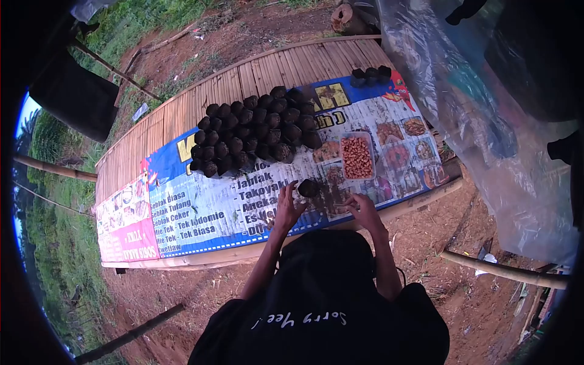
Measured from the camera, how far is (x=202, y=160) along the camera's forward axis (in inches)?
25.34

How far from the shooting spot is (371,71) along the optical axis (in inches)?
24.13

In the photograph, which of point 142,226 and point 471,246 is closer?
point 142,226

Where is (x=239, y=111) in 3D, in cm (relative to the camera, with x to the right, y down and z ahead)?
(-22.7, -27.6, 65.2)

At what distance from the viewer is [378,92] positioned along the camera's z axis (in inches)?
26.53

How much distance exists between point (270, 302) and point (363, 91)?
790 mm

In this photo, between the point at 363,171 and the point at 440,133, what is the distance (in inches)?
29.24

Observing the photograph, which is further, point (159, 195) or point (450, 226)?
point (450, 226)

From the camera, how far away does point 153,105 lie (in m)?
1.944

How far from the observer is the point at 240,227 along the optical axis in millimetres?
670

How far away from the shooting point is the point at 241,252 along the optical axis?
66.5 centimetres

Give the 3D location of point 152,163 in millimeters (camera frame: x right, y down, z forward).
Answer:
(-787, -107, 768)

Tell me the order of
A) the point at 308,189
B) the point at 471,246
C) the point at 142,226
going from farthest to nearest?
the point at 471,246 > the point at 142,226 > the point at 308,189

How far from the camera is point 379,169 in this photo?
0.639 meters

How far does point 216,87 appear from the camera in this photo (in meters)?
0.772

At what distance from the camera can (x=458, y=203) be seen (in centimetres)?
126.9

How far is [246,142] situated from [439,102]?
1028 millimetres

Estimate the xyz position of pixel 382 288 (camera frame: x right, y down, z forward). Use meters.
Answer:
(0.217, 0.270, 0.394)

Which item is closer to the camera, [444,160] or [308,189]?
[308,189]

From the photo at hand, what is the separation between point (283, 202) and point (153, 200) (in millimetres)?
720

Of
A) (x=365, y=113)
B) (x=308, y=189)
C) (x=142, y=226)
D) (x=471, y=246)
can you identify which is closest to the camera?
(x=308, y=189)

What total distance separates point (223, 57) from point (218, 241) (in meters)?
2.493

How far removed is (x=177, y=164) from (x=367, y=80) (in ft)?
3.005
